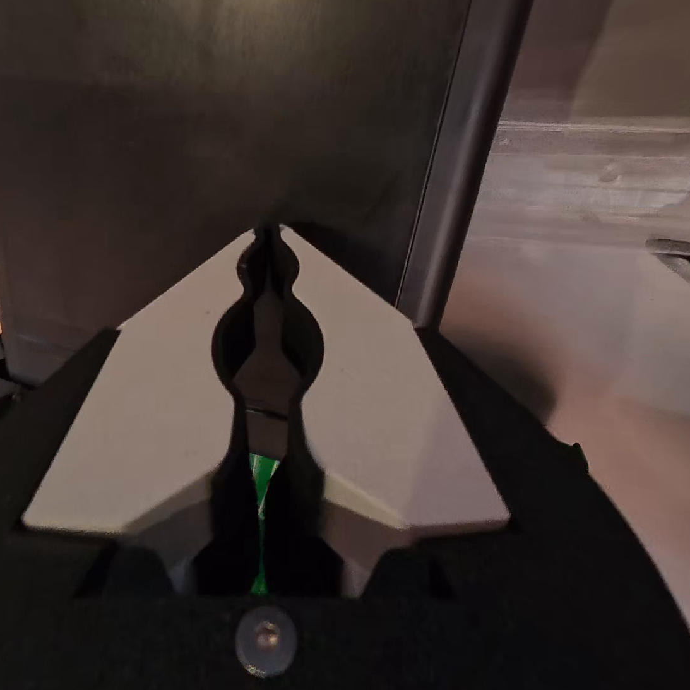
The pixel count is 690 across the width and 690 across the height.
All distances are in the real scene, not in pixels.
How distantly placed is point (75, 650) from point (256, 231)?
0.095 meters

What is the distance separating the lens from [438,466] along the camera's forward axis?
0.251 feet

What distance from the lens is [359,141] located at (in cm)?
13.2

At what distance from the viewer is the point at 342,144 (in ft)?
0.434

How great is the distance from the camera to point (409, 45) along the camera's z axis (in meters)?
0.119

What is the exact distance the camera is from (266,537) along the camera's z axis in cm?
37.2

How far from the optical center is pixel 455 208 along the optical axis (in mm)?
138

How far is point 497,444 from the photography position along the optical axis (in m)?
0.081

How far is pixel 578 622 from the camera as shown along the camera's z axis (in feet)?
0.206

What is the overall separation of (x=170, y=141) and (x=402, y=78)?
0.067 metres

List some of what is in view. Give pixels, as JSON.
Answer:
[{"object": "clear drawer", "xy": [620, 173]}]

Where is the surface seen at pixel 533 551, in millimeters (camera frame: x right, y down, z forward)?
(22, 24, 68)

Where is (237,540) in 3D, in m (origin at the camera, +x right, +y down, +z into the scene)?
(-0.071, 0.120, 0.331)

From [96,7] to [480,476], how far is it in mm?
147
